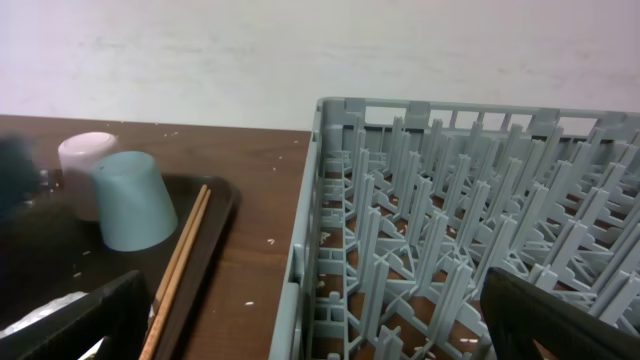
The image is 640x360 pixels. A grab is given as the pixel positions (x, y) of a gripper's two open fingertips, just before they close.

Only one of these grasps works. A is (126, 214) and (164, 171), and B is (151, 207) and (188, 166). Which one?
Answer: A

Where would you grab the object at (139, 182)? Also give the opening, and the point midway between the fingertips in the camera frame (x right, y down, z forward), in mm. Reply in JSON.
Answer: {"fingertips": [[85, 204], [174, 181]], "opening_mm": 82, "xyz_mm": [-186, 13, 325]}

